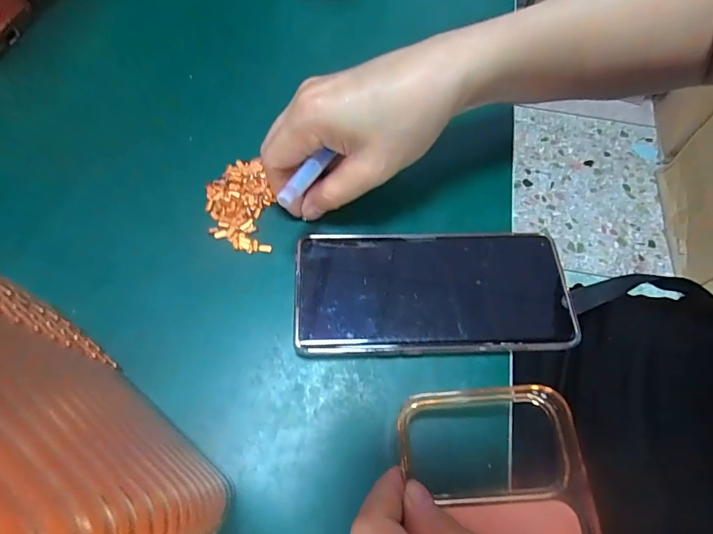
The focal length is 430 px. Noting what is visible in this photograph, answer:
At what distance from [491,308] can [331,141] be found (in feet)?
0.431

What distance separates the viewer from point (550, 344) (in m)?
0.240

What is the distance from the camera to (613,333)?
1.225ft

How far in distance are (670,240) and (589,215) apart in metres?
0.225

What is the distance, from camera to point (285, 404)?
0.743 ft

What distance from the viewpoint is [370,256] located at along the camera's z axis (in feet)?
0.852

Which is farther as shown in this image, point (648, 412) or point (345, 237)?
point (648, 412)

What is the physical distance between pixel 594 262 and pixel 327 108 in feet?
3.856

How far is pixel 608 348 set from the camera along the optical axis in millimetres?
369

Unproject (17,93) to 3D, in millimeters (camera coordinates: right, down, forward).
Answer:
(-271, -139, 340)

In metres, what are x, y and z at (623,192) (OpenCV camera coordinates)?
(0.843, -0.237, 1.344)

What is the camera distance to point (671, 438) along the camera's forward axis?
335 mm

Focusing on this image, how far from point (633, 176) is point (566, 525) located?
58.86 inches

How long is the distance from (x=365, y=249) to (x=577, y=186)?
1.286 metres

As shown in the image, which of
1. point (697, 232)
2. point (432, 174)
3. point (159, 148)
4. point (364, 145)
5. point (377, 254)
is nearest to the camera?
point (364, 145)

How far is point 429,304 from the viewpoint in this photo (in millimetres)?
246

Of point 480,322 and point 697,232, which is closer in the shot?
point 480,322

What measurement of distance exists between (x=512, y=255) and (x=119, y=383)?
0.229 m

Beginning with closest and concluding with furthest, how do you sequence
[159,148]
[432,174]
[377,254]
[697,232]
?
1. [377,254]
2. [432,174]
3. [159,148]
4. [697,232]

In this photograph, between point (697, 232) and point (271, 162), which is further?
point (697, 232)

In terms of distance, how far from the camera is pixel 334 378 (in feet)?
0.772

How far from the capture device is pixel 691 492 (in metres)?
0.319

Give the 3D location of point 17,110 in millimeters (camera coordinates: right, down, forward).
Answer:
(-267, -124, 335)
